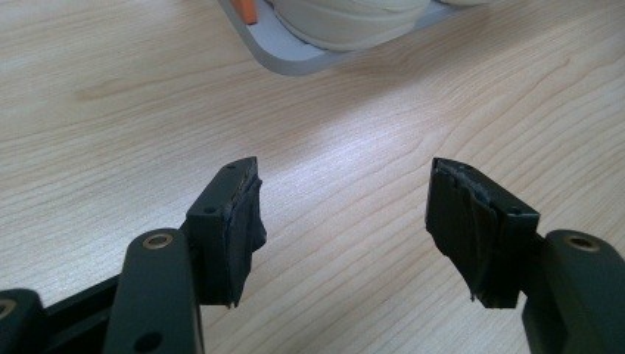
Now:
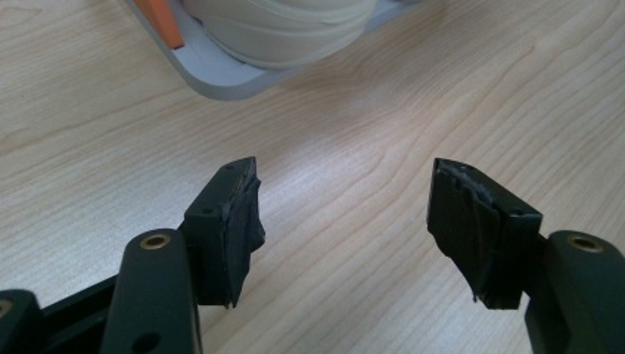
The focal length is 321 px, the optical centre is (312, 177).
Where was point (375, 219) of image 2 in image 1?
[411, 193]
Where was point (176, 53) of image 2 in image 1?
[249, 28]
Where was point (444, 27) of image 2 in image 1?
[485, 34]
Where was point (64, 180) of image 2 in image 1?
[146, 125]
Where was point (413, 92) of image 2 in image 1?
[452, 87]
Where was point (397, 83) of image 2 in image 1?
[438, 78]
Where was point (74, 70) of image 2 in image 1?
[161, 35]
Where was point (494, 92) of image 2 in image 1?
[528, 96]
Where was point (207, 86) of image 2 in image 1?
[273, 59]
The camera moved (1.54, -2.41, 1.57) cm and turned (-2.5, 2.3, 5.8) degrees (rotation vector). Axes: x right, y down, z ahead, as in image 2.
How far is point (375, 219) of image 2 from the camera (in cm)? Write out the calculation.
In image 1: (411, 193)
Lens distortion: small
Without the rotation = (411, 193) rotated by (2.5, -2.3, -5.8) degrees = (397, 170)
Parallax in y = 170 - 219 = -49 px
Pixels from centre = 170 - 177 = -7 px
Depth = (focal length × move down - pixels from centre × move ahead) / parallax = (321 × (-2.41) - (-7) × 1.57) / (-49) = (-773.61 - (-10.99)) / (-49) = -762.62 / (-49) = 15.6 cm
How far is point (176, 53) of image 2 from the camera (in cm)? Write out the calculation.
In image 1: (249, 28)
Lens distortion: small
Without the rotation = (249, 28) rotated by (2.5, -2.3, -5.8) degrees = (218, 17)
Parallax in x = 218 - 176 = 42 px
Pixels from centre = 218 - 312 = -94 px
Depth = (focal length × move right - pixels from centre × move ahead) / parallax = (321 × 1.54 - (-94) × 1.57) / 42 = (494.34 - (-147.58)) / 42 = 641.92 / 42 = 15.3 cm
